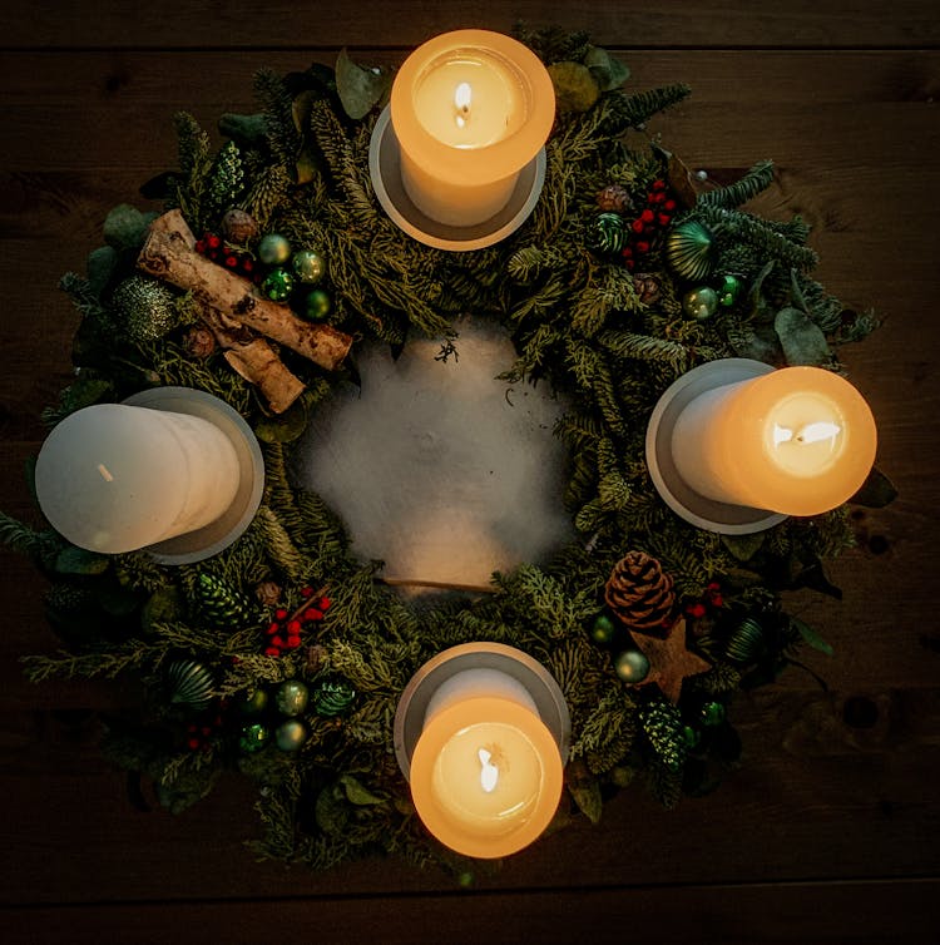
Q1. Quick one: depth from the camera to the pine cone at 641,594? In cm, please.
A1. 65.4

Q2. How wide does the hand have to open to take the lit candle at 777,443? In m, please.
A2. 0.069

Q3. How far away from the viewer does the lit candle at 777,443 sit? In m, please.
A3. 0.604

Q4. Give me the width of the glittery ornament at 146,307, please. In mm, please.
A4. 36

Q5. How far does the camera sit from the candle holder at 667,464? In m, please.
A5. 0.677

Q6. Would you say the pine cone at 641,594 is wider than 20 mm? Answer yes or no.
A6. Yes.

